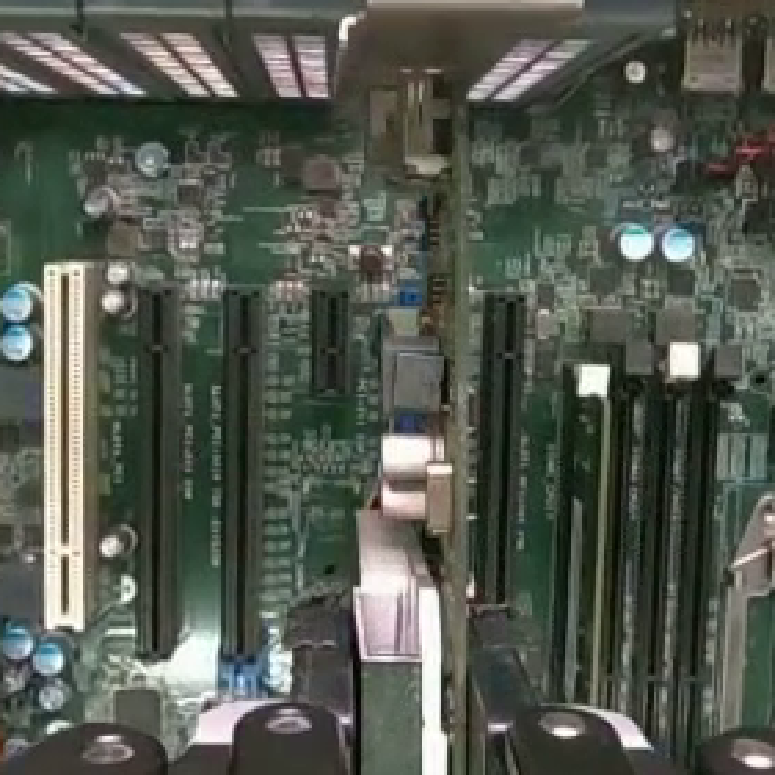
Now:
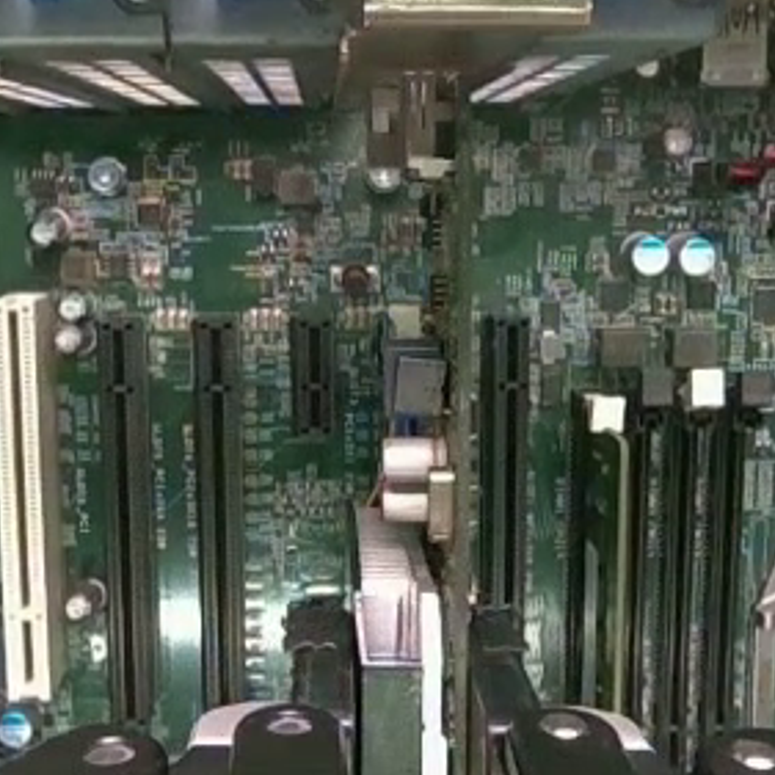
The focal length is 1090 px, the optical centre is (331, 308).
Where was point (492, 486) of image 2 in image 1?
[489, 454]
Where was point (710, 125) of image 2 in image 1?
[692, 129]
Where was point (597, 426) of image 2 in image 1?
[584, 390]
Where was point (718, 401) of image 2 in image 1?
[694, 373]
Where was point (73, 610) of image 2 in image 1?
[106, 549]
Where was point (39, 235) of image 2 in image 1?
[91, 208]
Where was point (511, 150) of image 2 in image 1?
[513, 146]
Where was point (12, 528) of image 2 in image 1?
[56, 471]
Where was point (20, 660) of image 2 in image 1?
[57, 593]
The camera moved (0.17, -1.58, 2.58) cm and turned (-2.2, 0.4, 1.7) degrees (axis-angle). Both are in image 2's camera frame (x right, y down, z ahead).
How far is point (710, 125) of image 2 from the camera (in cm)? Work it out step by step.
Match in image 1: (692, 129)
Lens distortion: small
Corrected for the turn = (692, 129) rotated by (2.2, -0.4, -1.7) degrees = (680, 76)
Shift in y = 76 - 125 = -49 px
Pixels from centre = 76 - 308 = -232 px
Depth = (focal length * move down - pixels from centre * move ahead) / shift = (1090 * (-1.58) - (-232) * 2.58) / (-49) = (-1722.2 - (-598.56)) / (-49) = -1123.64 / (-49) = 22.9 cm
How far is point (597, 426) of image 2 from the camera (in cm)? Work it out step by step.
Match in image 1: (584, 390)
Lens distortion: small
Corrected for the turn = (584, 390) rotated by (2.2, -0.4, -1.7) degrees = (577, 341)
Shift in y = 341 - 426 = -85 px
Pixels from centre = 341 - 308 = 33 px
Depth = (focal length * move down - pixels from centre * move ahead) / shift = (1090 * (-1.58) - 33 * 2.58) / (-85) = (-1722.2 - 85.14) / (-85) = -1807.34 / (-85) = 21.3 cm
